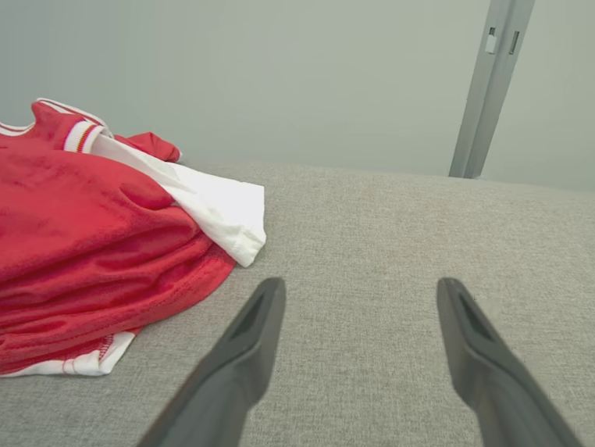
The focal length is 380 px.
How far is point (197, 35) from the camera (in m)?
0.618
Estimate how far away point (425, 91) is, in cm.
66.6
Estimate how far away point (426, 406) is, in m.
0.198
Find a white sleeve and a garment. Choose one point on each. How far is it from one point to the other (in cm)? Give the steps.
White sleeve: pixel (217, 207), depth ≈ 25.7 cm
Garment: pixel (30, 234), depth ≈ 18.5 cm
Gap in the image plane ≈ 7.4 cm
Depth gap = 25.7 − 18.5 = 7.2 cm
Straight-line distance = √(gap in the image plane² + depth gap²) = √(7.4² + 7.2²) = 10.3 cm
